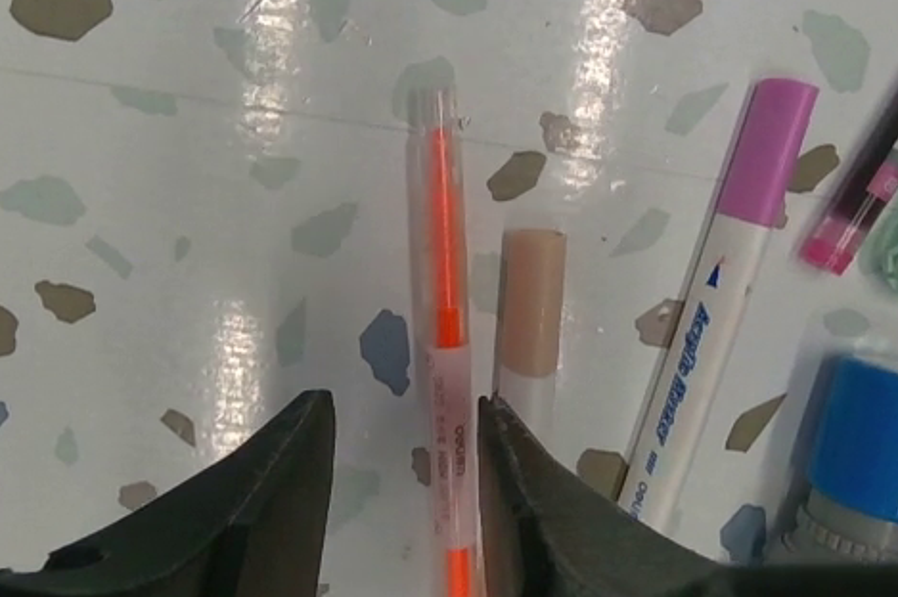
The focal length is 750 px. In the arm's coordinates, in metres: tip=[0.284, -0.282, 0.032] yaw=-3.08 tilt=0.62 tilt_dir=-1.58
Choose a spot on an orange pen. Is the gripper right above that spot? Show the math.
Orange pen: at (435, 119)
Going straight down, the gripper lands at: (402, 371)
Error right in the picture: about 0.007 m
Error up in the picture: about 0.056 m
Picture right, in the arm's axes = (cos(yaw), sin(yaw)) = (cos(-3.08), sin(-3.08)) = (-0.998, -0.062)
Picture up, in the arm's axes = (-sin(yaw), cos(yaw)) = (0.062, -0.998)
Move = error right * picture right + error up * picture up = 0.007 * (-0.998, -0.062) + 0.056 * (0.062, -0.998) = (-0.004, -0.056) m
Target = tip + move = (0.284, -0.282) + (-0.004, -0.056) = (0.280, -0.338) m
Length of the move = sqrt((-0.004)^2 + (-0.056)^2) = 0.056 m
Lined up (within 0.02 m)? 0.056 >= 0.02, so no
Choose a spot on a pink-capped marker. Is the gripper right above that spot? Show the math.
Pink-capped marker: at (763, 161)
Going straight down, the gripper lands at: (402, 371)
Error right in the picture: about 0.076 m
Error up in the picture: about 0.047 m
Picture right, in the arm's axes = (cos(yaw), sin(yaw)) = (cos(-3.08), sin(-3.08)) = (-0.998, -0.062)
Picture up, in the arm's axes = (-sin(yaw), cos(yaw)) = (0.062, -0.998)
Move = error right * picture right + error up * picture up = 0.076 * (-0.998, -0.062) + 0.047 * (0.062, -0.998) = (-0.073, -0.052) m
Target = tip + move = (0.284, -0.282) + (-0.073, -0.052) = (0.211, -0.334) m
Length of the move = sqrt((-0.073)^2 + (-0.052)^2) = 0.090 m
Lined up (within 0.02 m)? 0.090 >= 0.02, so no
